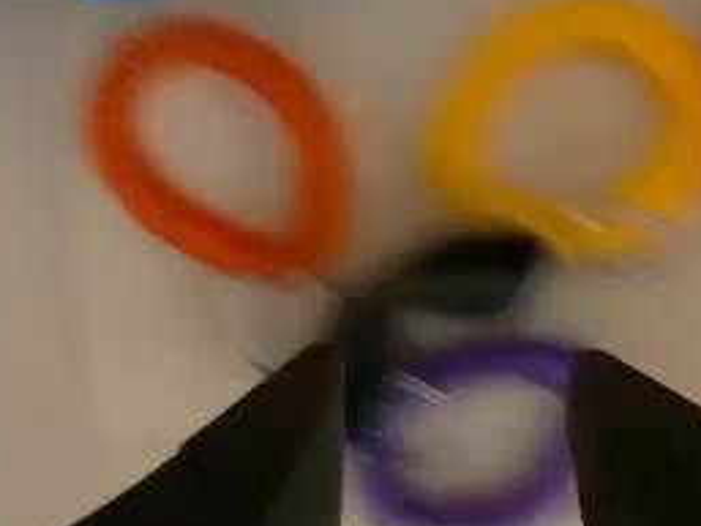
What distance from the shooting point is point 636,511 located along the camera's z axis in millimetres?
84

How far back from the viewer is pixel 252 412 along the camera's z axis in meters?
0.086

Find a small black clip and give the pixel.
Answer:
(440, 276)

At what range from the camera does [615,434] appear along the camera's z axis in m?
0.088

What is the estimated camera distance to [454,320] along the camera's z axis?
18.7 cm

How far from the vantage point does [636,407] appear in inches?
3.45
